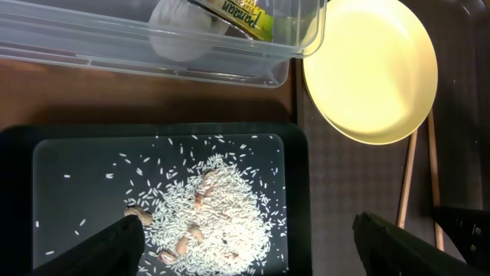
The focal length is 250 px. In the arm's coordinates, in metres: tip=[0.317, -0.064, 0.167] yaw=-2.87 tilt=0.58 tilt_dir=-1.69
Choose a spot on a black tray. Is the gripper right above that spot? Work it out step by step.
Black tray: pixel (21, 139)
Where the gripper would land: (205, 181)
Gap right in the image ≈ -0.159 m
Gap up in the image ≈ 0.039 m
Image right, in the arm's axes = (cos(yaw), sin(yaw)) = (cos(-2.87), sin(-2.87)) = (-0.963, -0.268)
Image up, in the arm's axes = (-sin(yaw), cos(yaw)) = (0.268, -0.963)
Move = gap right × image right + gap up × image up = -0.159 × (-0.963, -0.268) + 0.039 × (0.268, -0.963) = (0.164, 0.005) m
Goal = tip + move = (0.317, -0.064) + (0.164, 0.005) = (0.481, -0.059) m
Length of the move = √(0.164² + 0.005²) = 0.164 m
Lined up (within 0.02 m)? 0.164 ≥ 0.02, so no
